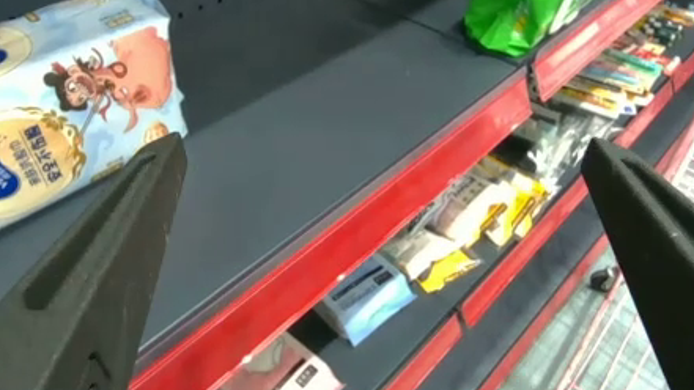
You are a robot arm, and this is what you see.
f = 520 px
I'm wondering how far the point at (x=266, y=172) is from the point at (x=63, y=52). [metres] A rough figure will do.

Somewhere around 0.15 metres.

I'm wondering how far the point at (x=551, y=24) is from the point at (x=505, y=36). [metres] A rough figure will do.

Somewhere around 0.04 metres.

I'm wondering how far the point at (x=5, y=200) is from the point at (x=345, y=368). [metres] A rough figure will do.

Somewhere around 0.49 metres.

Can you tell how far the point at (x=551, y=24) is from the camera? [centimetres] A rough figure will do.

48 centimetres, roughly.

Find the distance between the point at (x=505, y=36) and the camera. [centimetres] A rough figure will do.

Depth: 48 centimetres.

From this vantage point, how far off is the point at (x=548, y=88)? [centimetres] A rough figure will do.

The camera is 51 centimetres from the point at (x=548, y=88).

